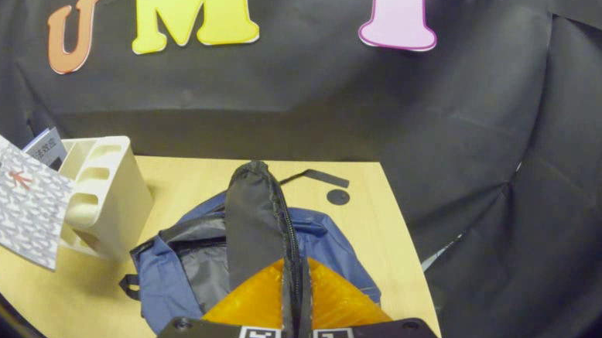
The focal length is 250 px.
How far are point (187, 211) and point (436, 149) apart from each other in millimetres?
662

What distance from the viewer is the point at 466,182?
651 millimetres

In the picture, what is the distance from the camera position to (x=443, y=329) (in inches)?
26.65

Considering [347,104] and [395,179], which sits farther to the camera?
[395,179]

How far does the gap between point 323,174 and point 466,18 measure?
23.51 inches

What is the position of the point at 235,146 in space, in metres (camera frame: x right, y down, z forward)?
(-0.184, -0.074, 0.704)

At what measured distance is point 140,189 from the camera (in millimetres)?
512

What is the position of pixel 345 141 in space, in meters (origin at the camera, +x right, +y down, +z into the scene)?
(0.120, -0.086, 0.675)

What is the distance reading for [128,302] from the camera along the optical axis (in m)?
0.34

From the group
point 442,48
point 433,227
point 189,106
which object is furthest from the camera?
point 433,227

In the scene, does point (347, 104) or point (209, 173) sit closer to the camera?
point (347, 104)

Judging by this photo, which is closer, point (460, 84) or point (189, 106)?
point (460, 84)

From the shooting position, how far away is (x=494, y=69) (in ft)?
1.46

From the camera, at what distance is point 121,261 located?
1.345 feet

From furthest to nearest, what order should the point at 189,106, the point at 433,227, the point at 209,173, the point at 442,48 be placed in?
the point at 433,227
the point at 209,173
the point at 189,106
the point at 442,48

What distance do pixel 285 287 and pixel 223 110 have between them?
583mm

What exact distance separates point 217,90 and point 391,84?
0.41 metres

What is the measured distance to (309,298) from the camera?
9.9 centimetres

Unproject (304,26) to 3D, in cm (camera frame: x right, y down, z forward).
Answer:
(1.0, -34.3, 46.5)

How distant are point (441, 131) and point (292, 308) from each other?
0.64 meters

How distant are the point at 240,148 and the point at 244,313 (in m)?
0.66

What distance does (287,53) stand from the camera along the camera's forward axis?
0.51 metres

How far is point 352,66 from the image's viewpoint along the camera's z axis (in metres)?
0.51
